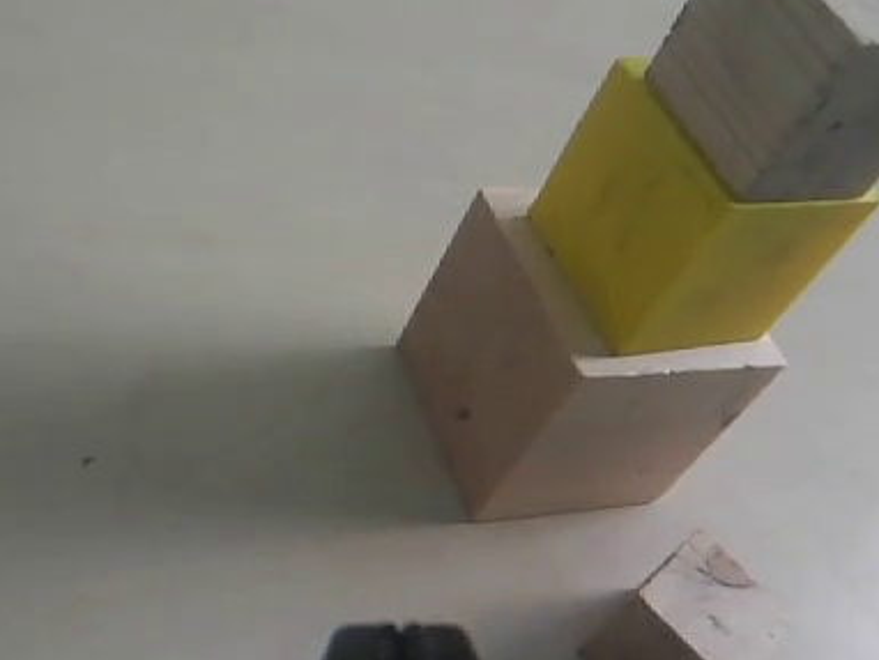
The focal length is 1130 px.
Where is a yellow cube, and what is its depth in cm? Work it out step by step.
Location: (675, 265)
Opposite edges: (558, 164), (793, 299)
Span in the image = √((793 - 558)² + (299 - 164)²) = 271 px
Actual span ≈ 8.0 cm
Distance from the camera = focal length · actual span / span in the image = 1130 · 8.0 / 271 = 33.4 cm
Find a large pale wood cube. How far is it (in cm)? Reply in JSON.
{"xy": [548, 424], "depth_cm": 33.5}
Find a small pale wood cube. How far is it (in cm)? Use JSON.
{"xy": [691, 633], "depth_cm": 32.9}
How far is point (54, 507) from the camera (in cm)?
32.4
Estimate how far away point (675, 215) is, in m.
0.302
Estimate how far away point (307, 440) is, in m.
0.371
